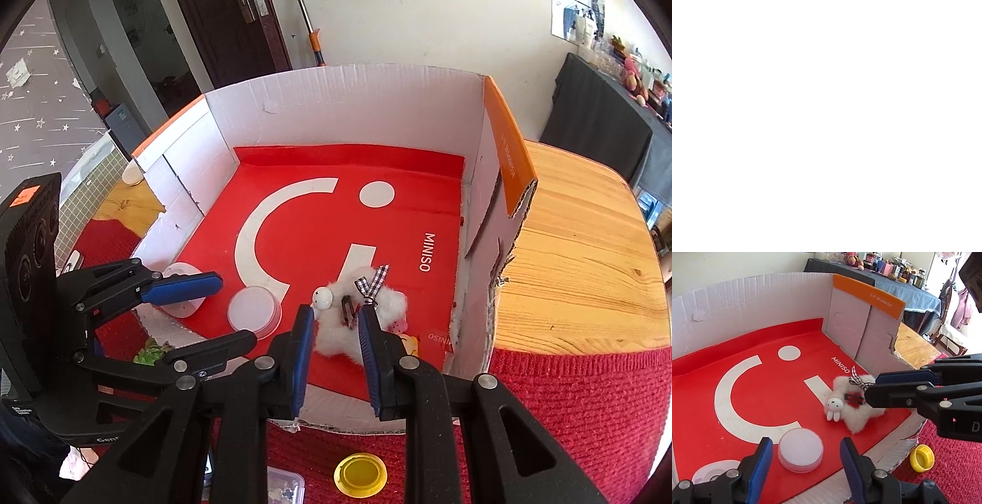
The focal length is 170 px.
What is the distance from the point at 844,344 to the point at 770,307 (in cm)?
12.4

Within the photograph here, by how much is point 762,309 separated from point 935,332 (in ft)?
7.922

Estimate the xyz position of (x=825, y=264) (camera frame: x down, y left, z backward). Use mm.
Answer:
(-786, -17, -989)

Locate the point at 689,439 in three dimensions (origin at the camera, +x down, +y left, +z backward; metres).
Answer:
(0.058, 0.136, -0.121)

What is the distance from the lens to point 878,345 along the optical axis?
0.706ft

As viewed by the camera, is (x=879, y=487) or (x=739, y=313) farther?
(x=739, y=313)

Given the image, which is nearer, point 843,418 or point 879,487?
point 879,487

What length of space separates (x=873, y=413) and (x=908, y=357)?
0.206m

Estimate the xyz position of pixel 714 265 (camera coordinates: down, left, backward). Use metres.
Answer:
(-0.764, 0.680, -0.743)

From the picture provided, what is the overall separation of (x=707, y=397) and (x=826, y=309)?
0.217m

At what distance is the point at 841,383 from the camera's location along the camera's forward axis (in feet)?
0.576

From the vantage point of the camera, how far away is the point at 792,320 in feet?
0.806

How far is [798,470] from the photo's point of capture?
0.121 m

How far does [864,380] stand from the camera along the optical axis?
175 mm

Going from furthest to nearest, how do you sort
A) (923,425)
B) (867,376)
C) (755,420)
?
(867,376), (755,420), (923,425)

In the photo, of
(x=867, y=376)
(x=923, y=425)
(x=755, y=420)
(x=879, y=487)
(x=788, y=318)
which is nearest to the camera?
(x=879, y=487)

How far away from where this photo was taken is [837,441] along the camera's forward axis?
0.154m

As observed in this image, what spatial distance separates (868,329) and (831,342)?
0.072 meters

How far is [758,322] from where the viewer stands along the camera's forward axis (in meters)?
0.214

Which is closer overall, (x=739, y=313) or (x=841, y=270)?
(x=739, y=313)

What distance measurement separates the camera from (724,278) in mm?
860

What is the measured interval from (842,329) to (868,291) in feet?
0.267

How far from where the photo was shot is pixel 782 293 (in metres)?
0.209
